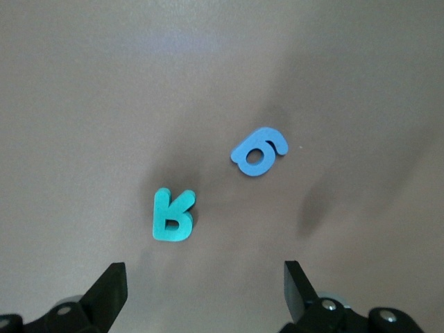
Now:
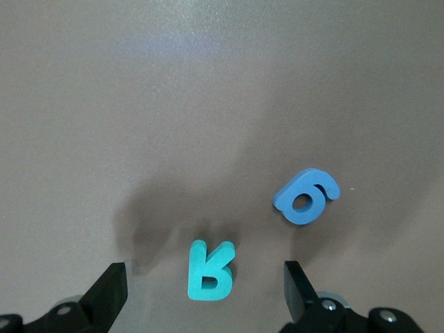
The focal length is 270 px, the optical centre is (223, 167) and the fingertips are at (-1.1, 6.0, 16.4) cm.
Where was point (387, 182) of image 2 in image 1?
[331, 142]
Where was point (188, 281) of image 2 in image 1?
[153, 223]
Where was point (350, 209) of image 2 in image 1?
[298, 164]
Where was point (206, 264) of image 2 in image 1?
[169, 209]
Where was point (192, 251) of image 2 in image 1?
[157, 197]
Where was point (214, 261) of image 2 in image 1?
[176, 206]
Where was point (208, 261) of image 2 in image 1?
[171, 206]
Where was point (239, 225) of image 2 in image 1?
[200, 174]
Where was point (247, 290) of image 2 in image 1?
[206, 233]
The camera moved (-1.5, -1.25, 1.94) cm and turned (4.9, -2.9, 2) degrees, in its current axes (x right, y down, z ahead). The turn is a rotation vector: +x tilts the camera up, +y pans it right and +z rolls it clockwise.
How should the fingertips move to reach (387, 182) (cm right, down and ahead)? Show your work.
Same point in image 1: (331, 142)
Lens distortion: small
With the camera's turn undone = (331, 142) rotated by (-4.9, 2.9, -2) degrees = (346, 161)
Parallax in x = 346 - 387 = -41 px
Pixels from centre = 346 - 223 = 123 px
Depth = (focal length * move right - pixels from centre * move ahead) / parallax = (270 * (-1.5) - 123 * 1.94) / (-41) = (-405 - 238.62) / (-41) = -643.62 / (-41) = 15.7 cm
Right of the camera ~ 9.7 cm
Down from the camera ~ 0.9 cm
Offset = (right, down, depth) - fingertips = (9.7, 0.9, 15.7) - (-1.1, 6.0, 16.4) = (10.8, -5.1, -0.7) cm
Is that point where the fingertips would close? no
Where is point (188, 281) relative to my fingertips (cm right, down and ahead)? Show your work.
Same point in image 1: (153, 223)
Lens distortion: small
With the camera's turn undone = (153, 223) rotated by (-4.9, 2.9, -2) degrees = (168, 249)
Parallax in y = 249 - 281 = -32 px
Pixels from centre = 249 - 167 = 82 px
Depth = (focal length * move down - pixels from centre * move ahead) / parallax = (270 * (-1.25) - 82 * 1.94) / (-32) = (-337.5 - 159.08) / (-32) = -496.58 / (-32) = 15.5 cm
Right of the camera = (x - centre x) * depth / focal length = (188 - 223) * 15.5 / 270 = -2.0 cm
Down from the camera = (y - centre y) * depth / focal length = (281 - 167) * 15.5 / 270 = 6.5 cm
Offset = (right, down, depth) - fingertips = (-2.0, 6.5, 15.5) - (-1.1, 6.0, 16.4) = (-0.9, 0.5, -0.9) cm
Is that point where the fingertips would close? yes
